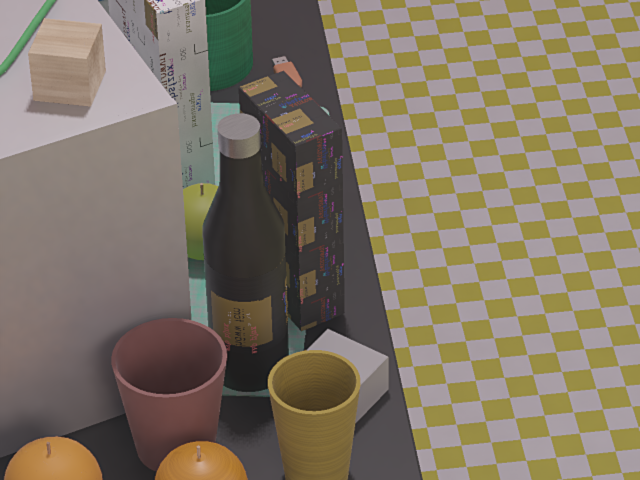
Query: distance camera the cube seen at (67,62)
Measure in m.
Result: About 1.73 meters
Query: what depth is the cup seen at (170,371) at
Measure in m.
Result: About 1.88 meters
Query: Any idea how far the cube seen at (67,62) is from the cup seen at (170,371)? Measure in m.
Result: About 0.27 meters
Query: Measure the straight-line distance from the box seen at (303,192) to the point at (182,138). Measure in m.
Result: About 0.21 meters
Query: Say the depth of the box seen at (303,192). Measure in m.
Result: About 1.88 meters
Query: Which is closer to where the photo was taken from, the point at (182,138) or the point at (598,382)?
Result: The point at (182,138)
